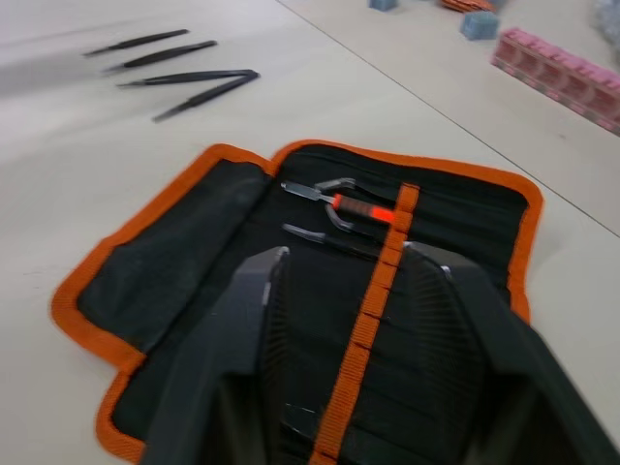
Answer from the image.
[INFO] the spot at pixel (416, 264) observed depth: 3.5 inches
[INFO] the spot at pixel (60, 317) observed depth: 6.5 inches
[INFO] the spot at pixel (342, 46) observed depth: 14.9 inches
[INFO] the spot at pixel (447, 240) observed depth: 8.2 inches
